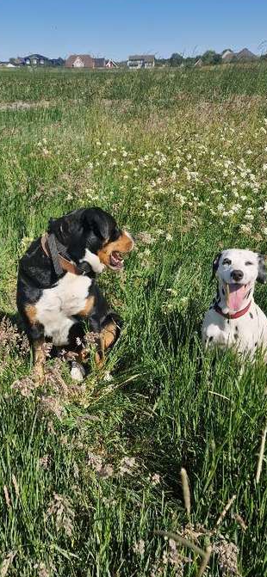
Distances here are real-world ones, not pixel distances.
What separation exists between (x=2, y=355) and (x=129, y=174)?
485 cm

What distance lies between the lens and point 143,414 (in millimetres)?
3002

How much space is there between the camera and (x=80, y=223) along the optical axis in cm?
362

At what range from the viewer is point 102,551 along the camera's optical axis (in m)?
1.52

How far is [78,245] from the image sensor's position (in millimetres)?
3599

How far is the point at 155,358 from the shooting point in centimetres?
329

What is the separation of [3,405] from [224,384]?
1.14 meters

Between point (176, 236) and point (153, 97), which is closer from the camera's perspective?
point (176, 236)

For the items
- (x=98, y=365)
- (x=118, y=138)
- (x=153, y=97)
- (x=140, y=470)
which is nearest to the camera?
(x=140, y=470)

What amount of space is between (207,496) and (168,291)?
7.52ft

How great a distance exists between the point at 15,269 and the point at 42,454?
3.29 m

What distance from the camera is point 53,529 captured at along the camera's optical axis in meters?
1.70

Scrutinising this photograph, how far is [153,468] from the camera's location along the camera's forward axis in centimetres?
251

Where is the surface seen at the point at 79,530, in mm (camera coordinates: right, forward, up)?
(-212, 1755, -955)

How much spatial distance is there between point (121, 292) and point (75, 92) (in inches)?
713

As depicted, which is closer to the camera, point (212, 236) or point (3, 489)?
point (3, 489)

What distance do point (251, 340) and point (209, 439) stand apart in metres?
1.16

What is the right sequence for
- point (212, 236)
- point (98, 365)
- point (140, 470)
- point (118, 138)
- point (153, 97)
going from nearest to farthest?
point (140, 470) < point (98, 365) < point (212, 236) < point (118, 138) < point (153, 97)

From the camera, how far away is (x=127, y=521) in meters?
1.82

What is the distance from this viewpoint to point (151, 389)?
3127 millimetres

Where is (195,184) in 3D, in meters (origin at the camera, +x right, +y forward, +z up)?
(0.82, 6.21, 1.37)

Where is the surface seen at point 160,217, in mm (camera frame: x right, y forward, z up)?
(319, 5502, 834)

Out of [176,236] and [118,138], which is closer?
[176,236]
